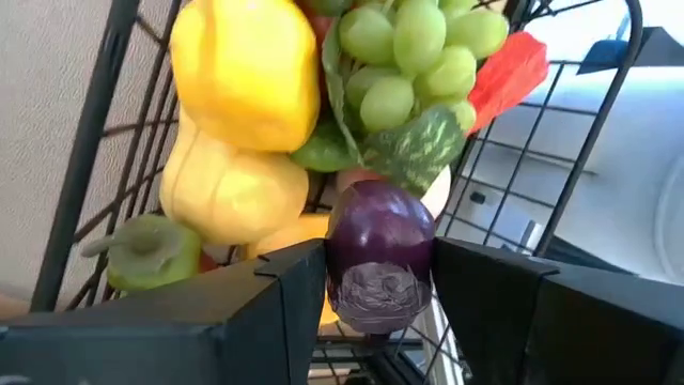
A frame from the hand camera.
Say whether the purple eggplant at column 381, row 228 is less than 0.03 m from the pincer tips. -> Yes
